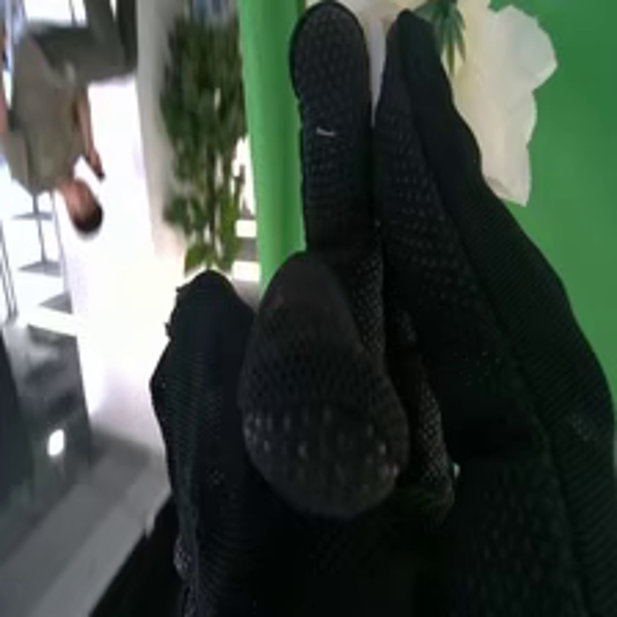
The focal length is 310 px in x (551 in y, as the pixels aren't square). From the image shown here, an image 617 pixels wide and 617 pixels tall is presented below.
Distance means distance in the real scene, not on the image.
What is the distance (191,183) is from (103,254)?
842 millimetres

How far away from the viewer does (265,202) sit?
4.032 feet

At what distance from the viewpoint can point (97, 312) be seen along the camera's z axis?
2.773 meters

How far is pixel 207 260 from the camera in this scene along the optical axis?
2798mm

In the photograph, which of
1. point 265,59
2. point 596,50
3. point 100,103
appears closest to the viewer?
point 596,50

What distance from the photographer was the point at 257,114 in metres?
1.182

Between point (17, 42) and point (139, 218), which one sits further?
point (139, 218)

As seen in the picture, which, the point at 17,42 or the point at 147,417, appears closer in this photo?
the point at 17,42

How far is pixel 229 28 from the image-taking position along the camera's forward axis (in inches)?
94.60

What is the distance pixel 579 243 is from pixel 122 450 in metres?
3.337

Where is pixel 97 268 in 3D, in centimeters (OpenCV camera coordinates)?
(-186.4, -18.6, 269.2)

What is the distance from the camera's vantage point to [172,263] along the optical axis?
2687 mm

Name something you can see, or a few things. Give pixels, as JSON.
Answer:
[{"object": "white flower", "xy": [499, 103]}, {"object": "black mesh glove", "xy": [488, 318]}]

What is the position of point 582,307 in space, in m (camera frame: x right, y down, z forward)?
(0.830, 0.001, 0.944)

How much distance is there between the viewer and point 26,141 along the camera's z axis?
1897 millimetres

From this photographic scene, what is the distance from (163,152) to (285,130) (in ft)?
5.838

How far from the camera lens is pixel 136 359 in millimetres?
2761

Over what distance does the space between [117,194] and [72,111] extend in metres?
0.613
